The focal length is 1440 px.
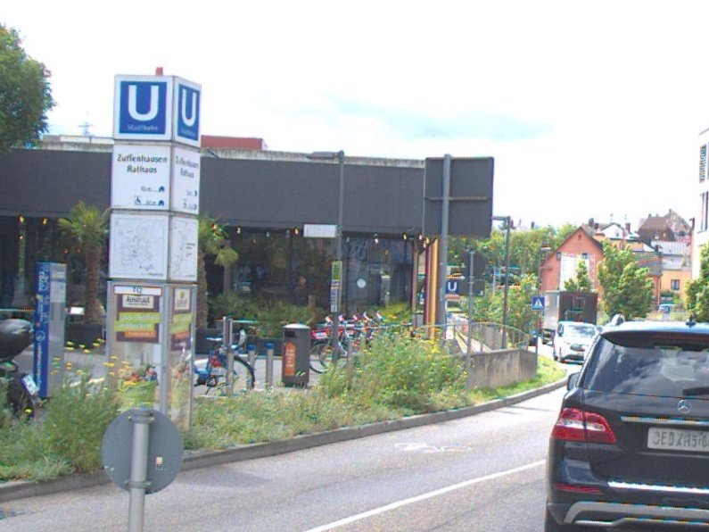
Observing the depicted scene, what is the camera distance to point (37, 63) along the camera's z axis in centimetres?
3120

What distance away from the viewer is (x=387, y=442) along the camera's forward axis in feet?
67.2

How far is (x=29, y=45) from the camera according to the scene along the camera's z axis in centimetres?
3295

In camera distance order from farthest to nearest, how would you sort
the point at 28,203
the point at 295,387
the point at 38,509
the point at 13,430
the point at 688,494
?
the point at 28,203, the point at 295,387, the point at 13,430, the point at 38,509, the point at 688,494

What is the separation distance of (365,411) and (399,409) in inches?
113

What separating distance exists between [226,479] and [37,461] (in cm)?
206

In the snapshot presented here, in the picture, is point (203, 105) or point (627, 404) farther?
point (203, 105)

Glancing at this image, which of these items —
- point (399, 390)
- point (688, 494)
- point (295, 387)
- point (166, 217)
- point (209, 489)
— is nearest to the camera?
point (688, 494)

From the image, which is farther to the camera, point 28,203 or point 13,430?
point 28,203

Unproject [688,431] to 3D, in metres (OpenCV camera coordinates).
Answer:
(2.14, 1.01, 9.04)

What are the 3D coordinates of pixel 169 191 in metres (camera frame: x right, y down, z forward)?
(-2.08, -0.79, 16.88)

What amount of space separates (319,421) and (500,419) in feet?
24.9

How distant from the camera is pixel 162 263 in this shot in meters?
16.9

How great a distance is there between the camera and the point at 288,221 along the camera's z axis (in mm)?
35197

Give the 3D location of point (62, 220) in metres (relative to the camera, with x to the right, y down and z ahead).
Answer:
(-7.61, -1.10, 39.61)

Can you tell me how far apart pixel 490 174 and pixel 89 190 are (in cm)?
958

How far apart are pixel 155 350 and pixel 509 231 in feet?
81.0

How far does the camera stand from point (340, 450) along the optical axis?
18.9 m

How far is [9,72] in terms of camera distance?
31025 mm

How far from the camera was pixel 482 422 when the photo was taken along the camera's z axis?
25261 mm

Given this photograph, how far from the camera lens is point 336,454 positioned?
18.5m

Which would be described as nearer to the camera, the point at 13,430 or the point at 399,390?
the point at 13,430

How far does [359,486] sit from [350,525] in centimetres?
288
